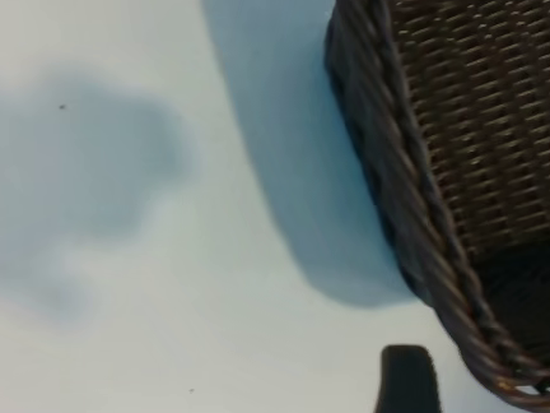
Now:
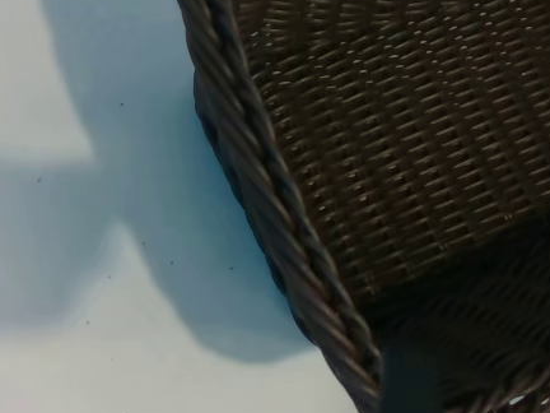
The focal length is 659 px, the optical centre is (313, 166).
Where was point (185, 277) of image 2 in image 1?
[301, 219]
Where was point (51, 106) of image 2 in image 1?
[192, 49]
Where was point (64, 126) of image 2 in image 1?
[202, 69]
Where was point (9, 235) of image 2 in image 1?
[150, 165]
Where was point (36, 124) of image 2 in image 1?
[178, 65]
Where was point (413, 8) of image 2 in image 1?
out of view
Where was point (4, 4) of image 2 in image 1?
out of view
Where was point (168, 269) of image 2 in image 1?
[287, 211]
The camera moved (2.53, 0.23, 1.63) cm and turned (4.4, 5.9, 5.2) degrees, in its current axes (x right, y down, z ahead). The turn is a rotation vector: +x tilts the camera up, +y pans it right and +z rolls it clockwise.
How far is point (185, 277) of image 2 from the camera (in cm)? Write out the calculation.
In image 1: (301, 219)
Lens distortion: small
Without the rotation = (301, 219) rotated by (-4.4, -5.9, -5.2) degrees = (240, 275)
Disparity in x = 240 - 185 = 55 px
Pixels from centre = 240 - 313 = -73 px
Depth = (focal length × move right - pixels from centre × move ahead) / disparity = (659 × 2.53 - (-73) × 1.63) / 55 = (1667.27 - (-118.99)) / 55 = 1786.26 / 55 = 32.5 cm
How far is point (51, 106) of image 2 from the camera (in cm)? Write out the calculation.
In image 1: (192, 49)
Lens distortion: small
Without the rotation = (192, 49) rotated by (-4.4, -5.9, -5.2) degrees = (114, 113)
Disparity in x = 114 - 51 = 63 px
Pixels from centre = 114 - 313 = -199 px
Depth = (focal length × move right - pixels from centre × move ahead) / disparity = (659 × 2.53 - (-199) × 1.63) / 63 = (1667.27 - (-324.37)) / 63 = 1991.64 / 63 = 31.6 cm
